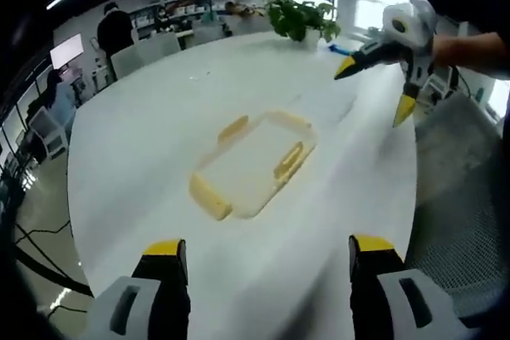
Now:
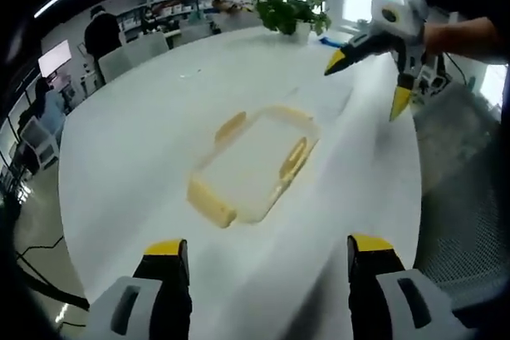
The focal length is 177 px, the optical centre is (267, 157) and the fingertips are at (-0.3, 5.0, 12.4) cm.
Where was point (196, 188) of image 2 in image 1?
[197, 184]
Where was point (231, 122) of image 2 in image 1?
[233, 125]
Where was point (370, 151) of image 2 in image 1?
[368, 159]
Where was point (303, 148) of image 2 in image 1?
[299, 152]
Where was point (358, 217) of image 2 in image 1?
[351, 220]
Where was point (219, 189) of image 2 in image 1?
[218, 186]
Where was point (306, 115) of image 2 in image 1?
[304, 122]
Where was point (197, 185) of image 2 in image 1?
[198, 182]
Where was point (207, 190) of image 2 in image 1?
[207, 187]
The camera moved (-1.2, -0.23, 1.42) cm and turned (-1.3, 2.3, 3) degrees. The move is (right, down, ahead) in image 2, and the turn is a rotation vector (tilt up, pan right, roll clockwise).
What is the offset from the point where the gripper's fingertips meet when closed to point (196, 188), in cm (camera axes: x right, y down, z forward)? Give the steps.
Same point in image 1: (197, 184)
Lens distortion: small
Corrected for the turn = (197, 184) rotated by (1.3, -2.3, -3) degrees = (190, 184)
Parallax in x = 190 - 196 = -6 px, too small to triangulate
Depth ≈ 18.2 cm
Right of the camera ≈ -7.9 cm
Down from the camera ≈ 3.3 cm
Offset = (right, down, depth) - fingertips = (-7.9, 3.3, 18.2) - (-0.3, 5.0, 12.4) = (-7.6, -1.7, 5.8) cm
If I closed now, would that point be between the fingertips? no
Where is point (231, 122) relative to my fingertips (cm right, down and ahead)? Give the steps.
Same point in image 1: (233, 125)
Lens distortion: small
Corrected for the turn = (233, 125) rotated by (1.3, -2.3, -3) degrees = (224, 123)
Parallax in x = 224 - 231 = -7 px, too small to triangulate
Depth ≈ 22.8 cm
Right of the camera ≈ -4.8 cm
Down from the camera ≈ -4.7 cm
Offset = (right, down, depth) - fingertips = (-4.8, -4.7, 22.8) - (-0.3, 5.0, 12.4) = (-4.5, -9.7, 10.4) cm
If I closed now, would that point be between the fingertips? no
